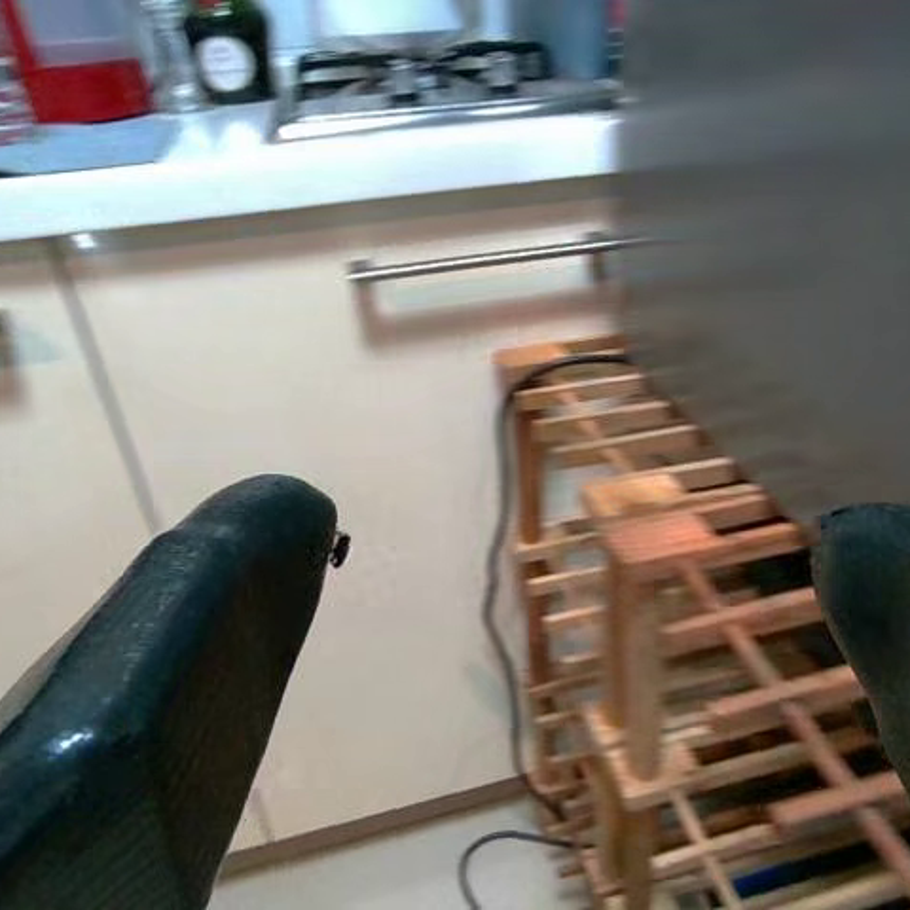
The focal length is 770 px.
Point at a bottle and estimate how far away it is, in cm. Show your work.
Pixel: (224, 29)
Opposite edges: (194, 53), (267, 48)
Size in the image = √((267 - 194)² + (53 - 48)²) = 73 px
True size ≈ 8.2 cm
Distance from the camera = focal length · true size / size in the image = 770 · 8.2 / 73 = 86.5 cm
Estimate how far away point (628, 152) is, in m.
0.48
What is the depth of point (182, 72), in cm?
86.8
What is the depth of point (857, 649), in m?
0.10
